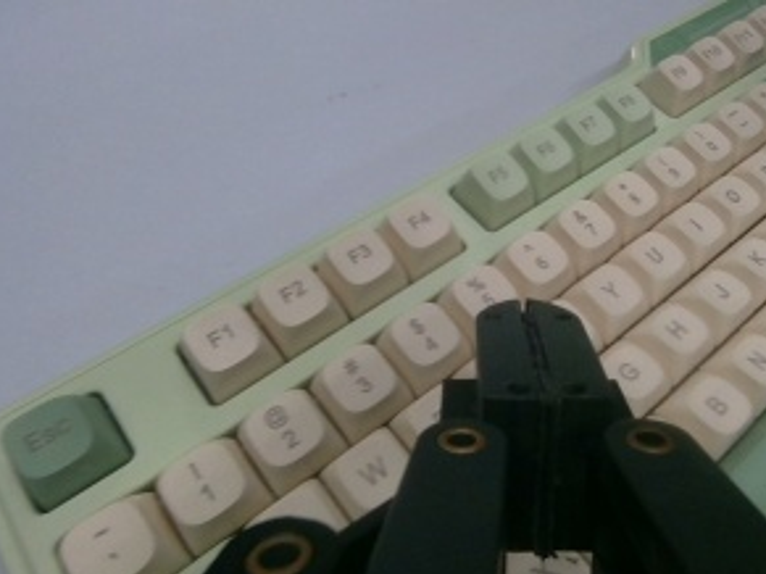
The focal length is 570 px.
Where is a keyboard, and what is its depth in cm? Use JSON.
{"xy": [733, 204], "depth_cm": 17.2}
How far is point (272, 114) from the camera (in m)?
0.234
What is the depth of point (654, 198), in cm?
16.8
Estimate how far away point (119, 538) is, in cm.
10.8
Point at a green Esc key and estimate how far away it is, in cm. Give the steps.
Location: (67, 443)
Edges: (42, 406), (87, 486)
Span in pixels = sqrt((87 - 42)**2 + (486 - 406)**2) = 92 px
Real span ~ 1.9 cm
Depth = focal length * real span / span in pixels = 570 * 1.9 / 92 = 11.8 cm
